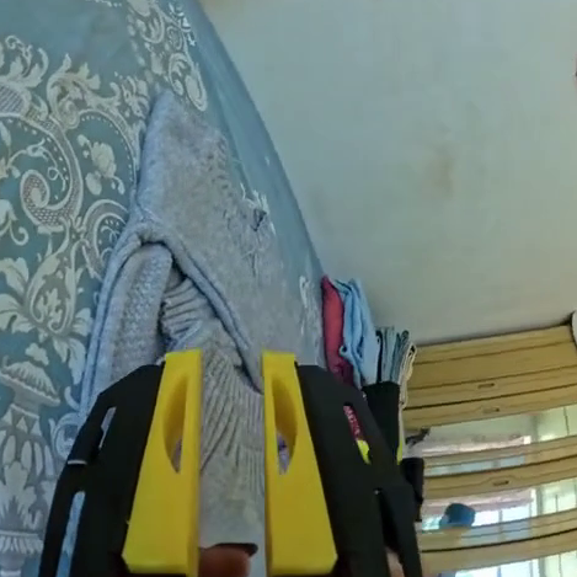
How far is the surface at (448, 436) away from the surface at (30, 290), in cm? Number only.
217.0
How far is the surface at (22, 267) away from the surface at (516, 457), in cm? Number only.
229.0
How far is the surface at (350, 105) away from the surface at (51, 394), in cm? Number only.
107.7
How much distance separates the camera from the surface at (448, 436), in cm? Number only.
183.1
Which is further into the scene, the surface at (516, 457) or the surface at (22, 267)?
surface at (516, 457)
Which is closer to where the photo was taken from, the surface at (30, 290) or the surface at (350, 105)?
surface at (30, 290)
the camera and the surface at (128, 126) less than 74cm apart? Return a boolean.
true
What's the range from the camera to the surface at (51, 394), in cm? Number only.
18.3
